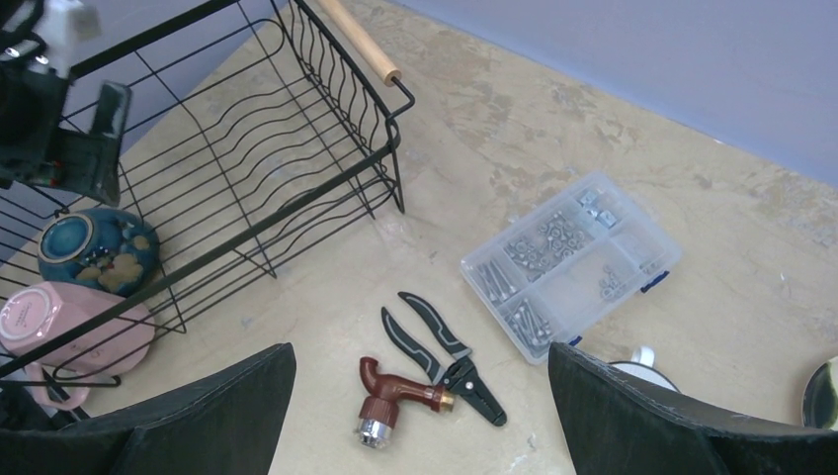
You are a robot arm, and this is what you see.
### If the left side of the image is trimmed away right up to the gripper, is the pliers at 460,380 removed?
no

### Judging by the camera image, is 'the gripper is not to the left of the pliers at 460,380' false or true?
false

